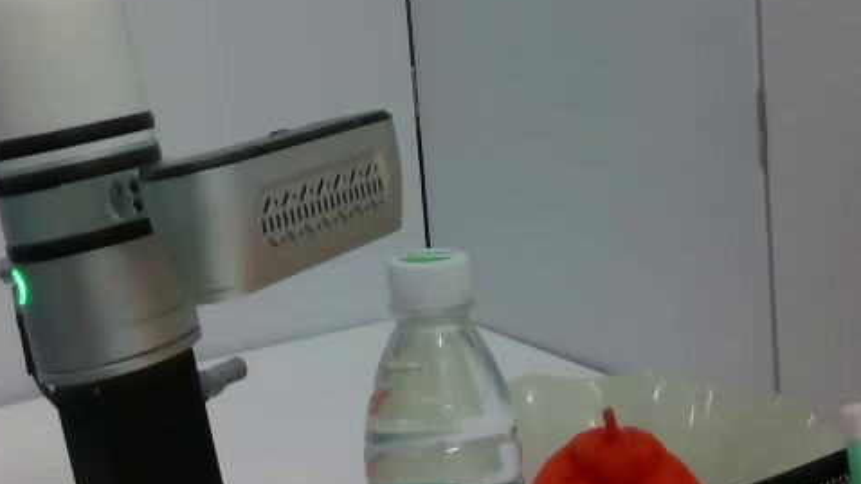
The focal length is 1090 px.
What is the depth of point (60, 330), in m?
0.360
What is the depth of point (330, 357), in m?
0.904
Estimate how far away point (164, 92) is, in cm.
89.9
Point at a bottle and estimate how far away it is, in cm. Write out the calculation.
Location: (433, 438)
Edge pixels: (368, 406), (514, 406)
Size in the image = 514 - 368 = 146 px
Real size ≈ 5.5 cm
Distance = focal length * real size / size in the image = 1090 * 5.5 / 146 = 41.1 cm
